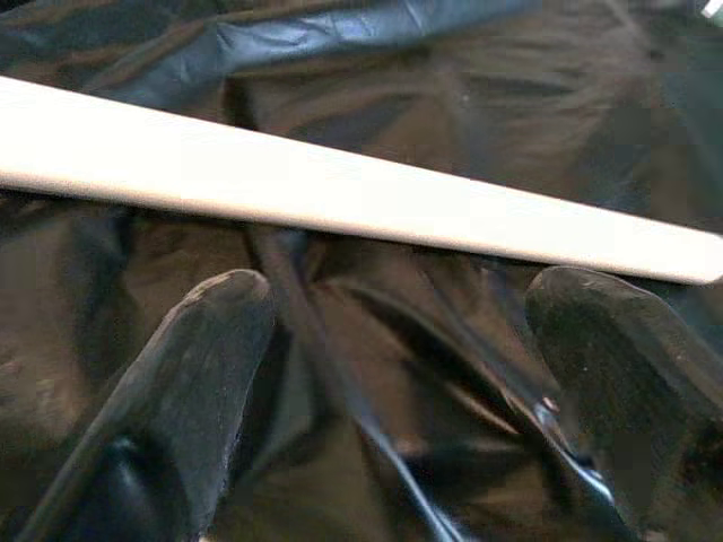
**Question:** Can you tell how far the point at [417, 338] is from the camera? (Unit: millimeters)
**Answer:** 156 millimeters

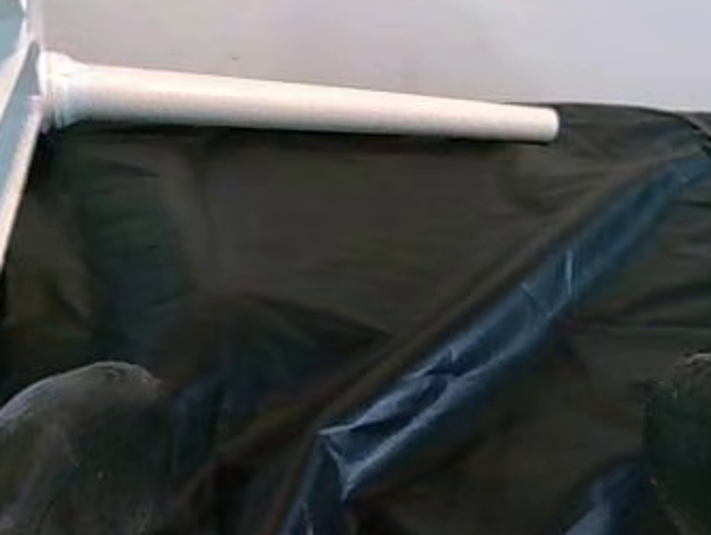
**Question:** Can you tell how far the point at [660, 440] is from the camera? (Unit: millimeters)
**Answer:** 98 millimeters

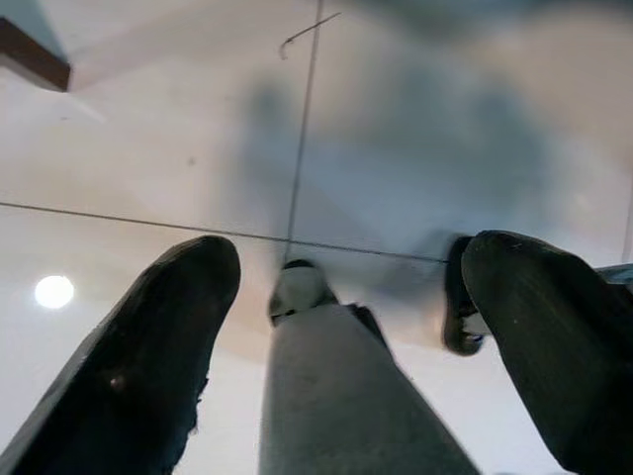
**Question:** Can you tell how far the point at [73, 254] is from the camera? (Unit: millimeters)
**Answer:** 597 millimeters

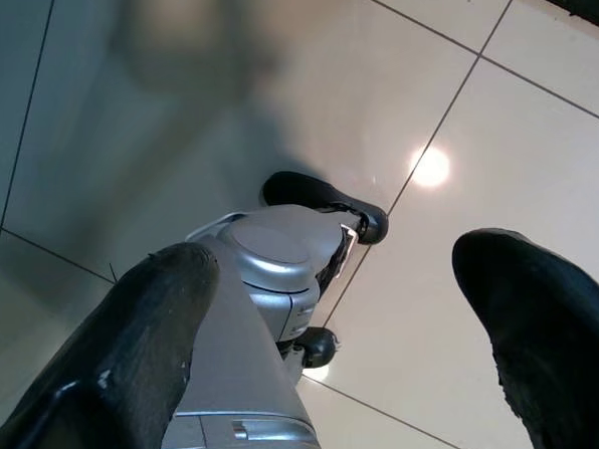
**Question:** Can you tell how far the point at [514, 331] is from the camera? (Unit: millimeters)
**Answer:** 79 millimeters

